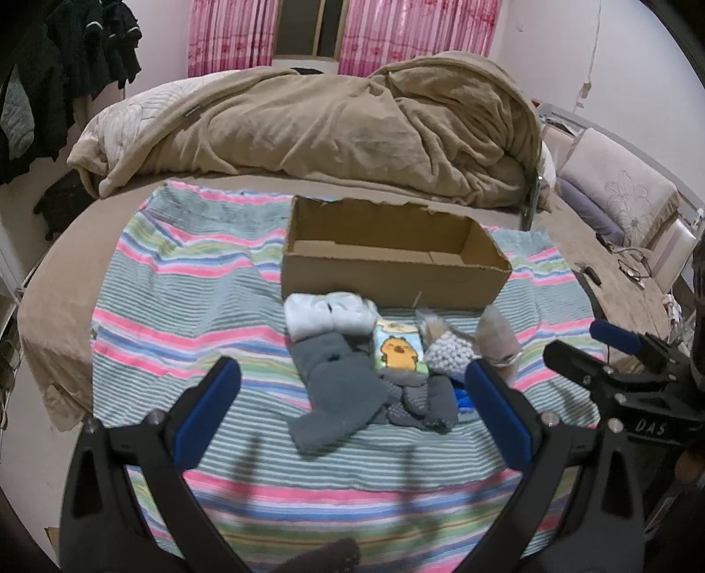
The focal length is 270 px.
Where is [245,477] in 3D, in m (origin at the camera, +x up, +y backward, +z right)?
(-0.130, -0.138, -0.071)

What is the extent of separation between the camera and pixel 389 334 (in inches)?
9.57

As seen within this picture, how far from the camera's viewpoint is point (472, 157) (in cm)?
57.1

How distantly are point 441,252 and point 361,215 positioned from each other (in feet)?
0.45

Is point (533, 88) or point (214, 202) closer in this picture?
point (214, 202)

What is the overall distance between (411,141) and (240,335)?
534 mm

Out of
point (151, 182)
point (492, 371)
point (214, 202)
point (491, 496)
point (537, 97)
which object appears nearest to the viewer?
point (492, 371)

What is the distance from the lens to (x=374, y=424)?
7.32 inches

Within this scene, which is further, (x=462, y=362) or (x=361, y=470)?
(x=462, y=362)

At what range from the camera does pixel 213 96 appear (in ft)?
1.52

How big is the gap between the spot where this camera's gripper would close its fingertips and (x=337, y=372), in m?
0.07

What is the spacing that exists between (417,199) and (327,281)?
416mm

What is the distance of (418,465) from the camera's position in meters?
0.17

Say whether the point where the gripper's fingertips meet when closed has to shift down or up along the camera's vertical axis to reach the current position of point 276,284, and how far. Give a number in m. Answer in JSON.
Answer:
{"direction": "up", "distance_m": 0.036}

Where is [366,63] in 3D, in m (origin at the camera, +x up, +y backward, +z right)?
(2.217, -2.028, 0.162)

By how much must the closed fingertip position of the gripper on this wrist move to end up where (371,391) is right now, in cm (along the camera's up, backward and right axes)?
(-4.1, -5.3, 1.5)

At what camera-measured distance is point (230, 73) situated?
50.7 cm

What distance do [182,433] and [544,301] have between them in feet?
1.61

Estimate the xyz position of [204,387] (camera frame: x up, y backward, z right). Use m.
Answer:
(-0.038, -0.085, -0.055)

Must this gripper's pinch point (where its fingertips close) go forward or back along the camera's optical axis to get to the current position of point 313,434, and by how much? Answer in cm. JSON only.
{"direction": "forward", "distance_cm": 2.0}

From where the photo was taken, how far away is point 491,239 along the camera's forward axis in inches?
12.57

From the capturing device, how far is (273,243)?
0.35m

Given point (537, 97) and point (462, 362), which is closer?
point (462, 362)

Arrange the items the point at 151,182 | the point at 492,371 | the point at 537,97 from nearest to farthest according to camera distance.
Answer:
the point at 492,371
the point at 151,182
the point at 537,97

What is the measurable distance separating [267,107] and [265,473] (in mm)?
650

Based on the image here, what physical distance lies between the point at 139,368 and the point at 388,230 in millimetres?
350

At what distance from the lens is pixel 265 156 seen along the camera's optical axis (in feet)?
1.71
